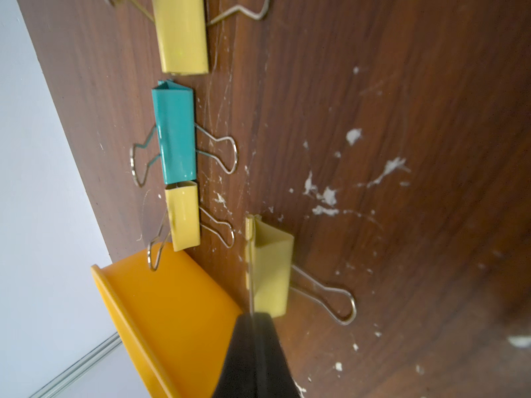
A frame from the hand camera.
How far apart sideways are the gripper tips and the yellow binder clip at x=179, y=15, and in what direction? Measure in cm. Left: 2.7 cm.
If we only count the gripper's forward direction, how far is the teal binder clip at x=172, y=97 from the fingertips? Measure in cm. 6.6 cm.
Give me the in-plane correction for aiming the gripper at the teal binder clip at x=172, y=97. Measure in cm. Left: 3.8 cm, up: 8.1 cm.
